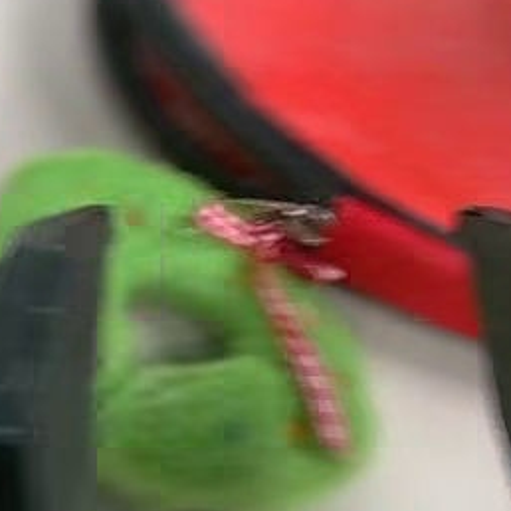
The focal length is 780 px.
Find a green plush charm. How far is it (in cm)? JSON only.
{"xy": [244, 430], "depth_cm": 12.0}
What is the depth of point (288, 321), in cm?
13.4
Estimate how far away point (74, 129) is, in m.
0.182
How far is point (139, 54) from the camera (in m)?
0.174
